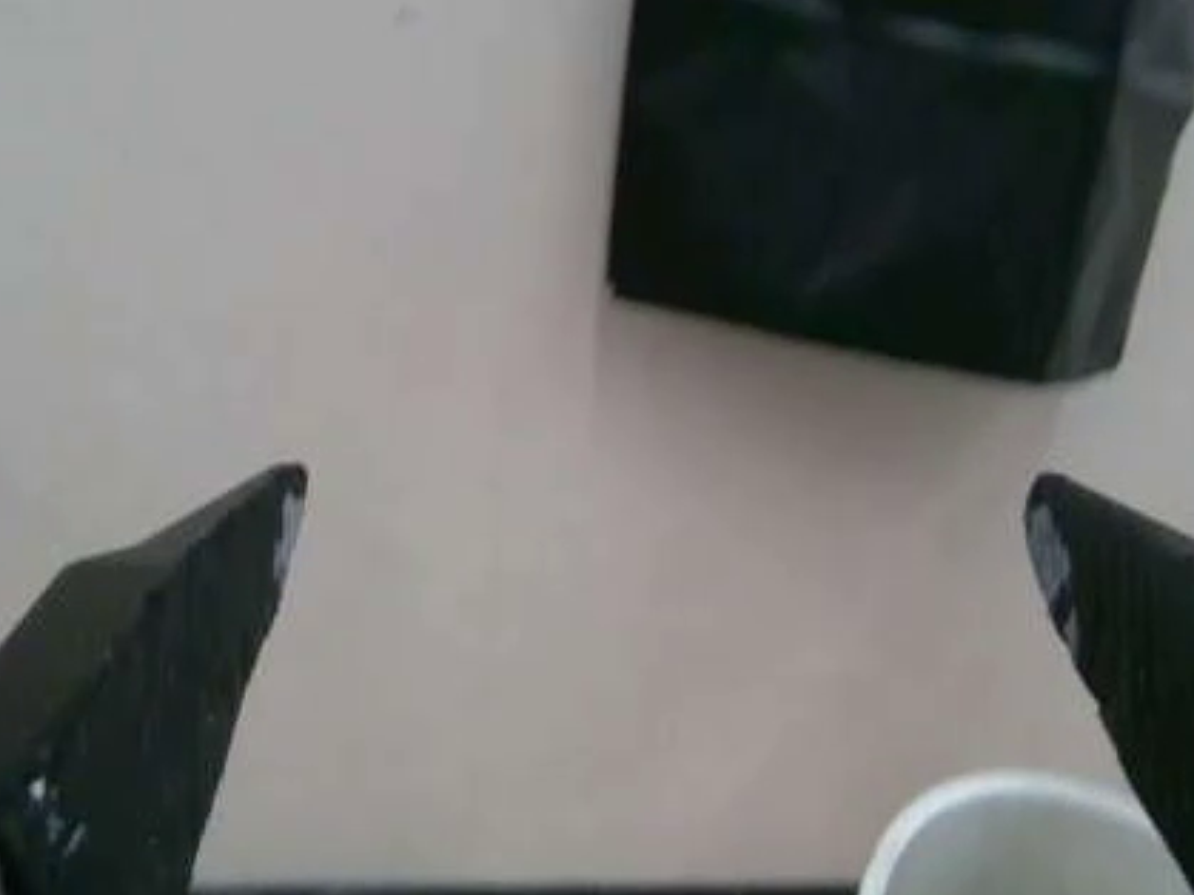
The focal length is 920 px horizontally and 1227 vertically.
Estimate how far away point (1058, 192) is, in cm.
44.8
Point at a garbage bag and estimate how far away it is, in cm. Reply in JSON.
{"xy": [919, 24], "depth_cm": 44.0}
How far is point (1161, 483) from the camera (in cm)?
61.0
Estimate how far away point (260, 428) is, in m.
0.52
